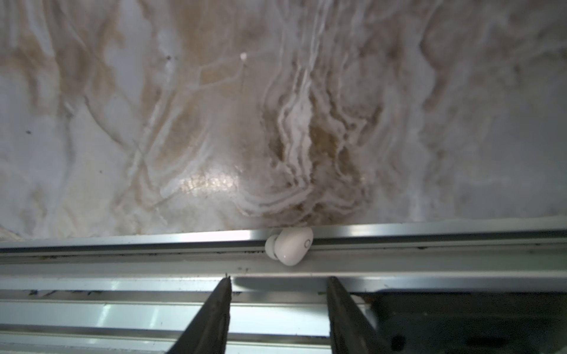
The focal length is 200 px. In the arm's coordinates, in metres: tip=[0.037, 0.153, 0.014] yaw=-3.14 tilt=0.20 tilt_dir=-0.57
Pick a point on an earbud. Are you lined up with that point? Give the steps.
Earbud: at (288, 246)
Where the gripper would land: (277, 279)
Offset right in the image ≈ 0.005 m
Offset up in the image ≈ 0.017 m
Image right, in the arm's axes = (cos(yaw), sin(yaw)) = (cos(-3.14), sin(-3.14)) = (-1.000, -0.002)
Image up, in the arm's axes = (-sin(yaw), cos(yaw)) = (0.002, -1.000)
Move = offset right · image right + offset up · image up = 0.005 · (-1.000, -0.002) + 0.017 · (0.002, -1.000) = (-0.005, -0.017) m
Target = tip + move = (0.037, 0.153) + (-0.005, -0.017) = (0.032, 0.136) m
Distance to move = √((-0.005)² + (-0.017)²) = 0.018 m
Lined up (within 0.02 m)? 0.018 < 0.02, so yes
